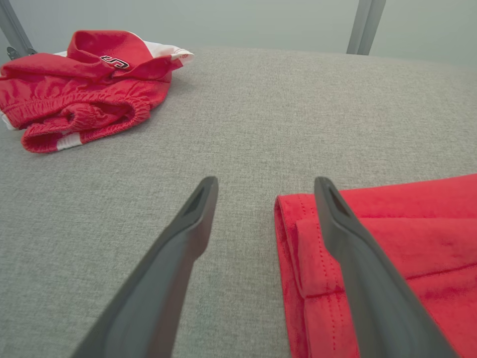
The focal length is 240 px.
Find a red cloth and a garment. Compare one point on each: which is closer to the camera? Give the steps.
Red cloth: pixel (474, 232), depth ≈ 14.2 cm
Garment: pixel (78, 93), depth ≈ 20.6 cm
Comparison: 14.2 < 20.6
Closer: red cloth
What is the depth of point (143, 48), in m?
0.249
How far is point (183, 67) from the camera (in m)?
0.306
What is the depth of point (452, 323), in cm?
12.0
